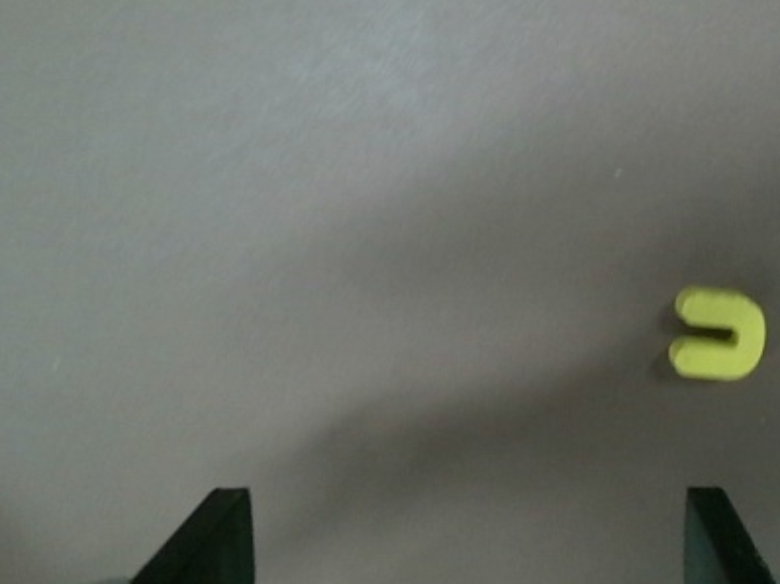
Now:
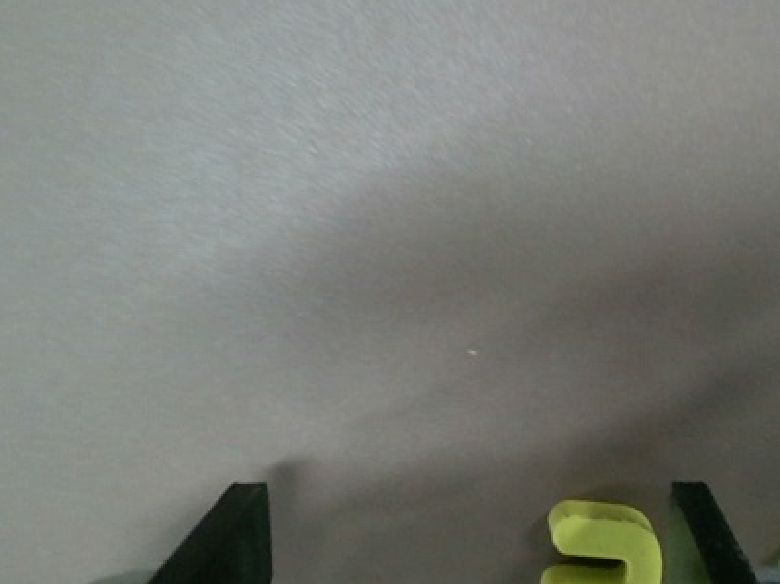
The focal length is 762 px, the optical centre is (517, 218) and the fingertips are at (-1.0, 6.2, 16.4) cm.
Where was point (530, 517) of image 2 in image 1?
[659, 302]
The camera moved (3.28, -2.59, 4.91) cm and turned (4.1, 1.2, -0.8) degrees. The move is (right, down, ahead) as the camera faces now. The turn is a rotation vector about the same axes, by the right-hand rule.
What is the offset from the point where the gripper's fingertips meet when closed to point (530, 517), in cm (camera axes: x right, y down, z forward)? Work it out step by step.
In image 1: (659, 302)
Lens distortion: small
Without the rotation = (659, 302) rotated by (-4.1, -1.2, 0.8) degrees = (642, 359)
Parallax in y = 359 - 517 = -158 px
Pixels from centre = 359 - 218 = 141 px
Depth = (focal length · move down - pixels from centre · move ahead) / parallax = (762 · (-2.59) - 141 · 4.91) / (-158) = (-1973.58 - 692.31) / (-158) = -2665.89 / (-158) = 16.9 cm
Right of the camera = (x - centre x) · depth / focal length = (530 - 517) · 16.9 / 762 = 0.3 cm
Down from the camera = (y - centre y) · depth / focal length = (517 - 218) · 16.9 / 762 = 6.6 cm
From the fingertips = (right, down, depth) - fingertips = (0.3, 6.6, 16.9) - (-1.0, 6.2, 16.4) = (1.3, 0.4, 0.5) cm
Between the fingers? yes
